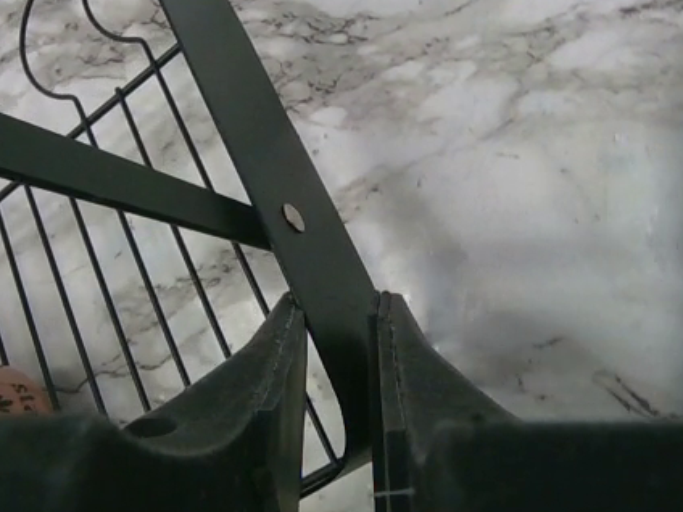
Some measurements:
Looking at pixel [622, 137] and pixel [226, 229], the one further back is pixel [622, 137].
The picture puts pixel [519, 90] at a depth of 7.6 inches.
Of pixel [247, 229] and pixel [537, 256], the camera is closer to pixel [247, 229].
